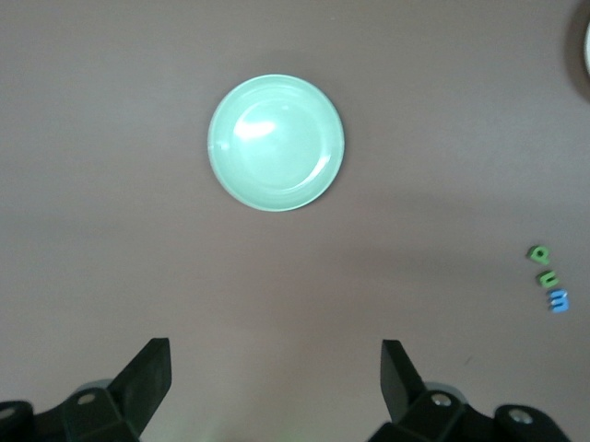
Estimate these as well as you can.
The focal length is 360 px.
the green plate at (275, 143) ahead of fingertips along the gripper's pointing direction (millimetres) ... 403
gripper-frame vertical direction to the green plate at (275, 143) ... up
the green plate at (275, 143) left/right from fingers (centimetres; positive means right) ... -2.6
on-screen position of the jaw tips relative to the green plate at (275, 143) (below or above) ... below
